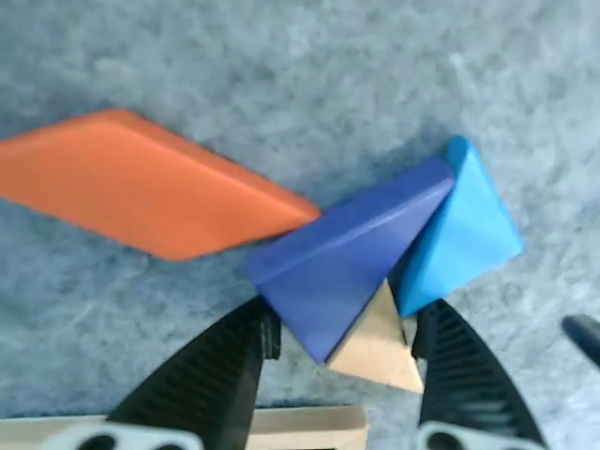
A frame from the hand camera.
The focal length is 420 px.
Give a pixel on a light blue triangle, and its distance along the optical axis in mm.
(463, 230), 96 millimeters
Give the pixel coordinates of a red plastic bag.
The camera can't see the red plastic bag from here.
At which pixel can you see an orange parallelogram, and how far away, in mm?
(150, 192), 87 millimeters
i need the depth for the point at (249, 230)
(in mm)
approx. 94 millimeters
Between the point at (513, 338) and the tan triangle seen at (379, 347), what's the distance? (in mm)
approx. 45 millimeters
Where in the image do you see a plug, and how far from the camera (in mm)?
I don't see a plug.
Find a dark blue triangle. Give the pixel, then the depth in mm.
(348, 253), 92 millimeters
